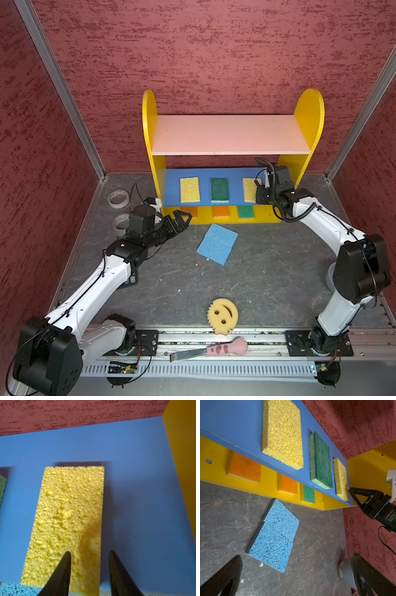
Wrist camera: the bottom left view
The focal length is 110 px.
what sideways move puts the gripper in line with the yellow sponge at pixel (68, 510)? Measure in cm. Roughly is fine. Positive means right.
-2
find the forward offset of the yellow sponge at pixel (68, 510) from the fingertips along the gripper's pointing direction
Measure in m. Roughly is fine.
0.04
